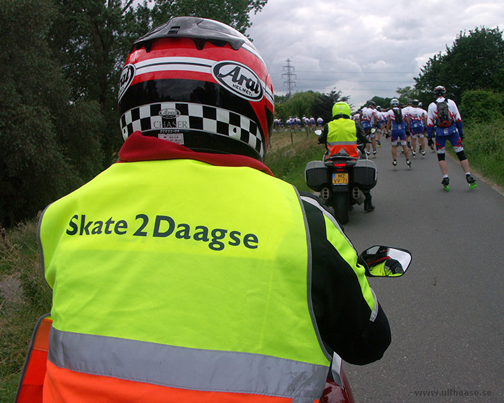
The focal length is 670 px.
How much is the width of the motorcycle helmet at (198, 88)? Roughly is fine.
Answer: 26 cm
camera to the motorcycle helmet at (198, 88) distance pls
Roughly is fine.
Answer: 108 cm
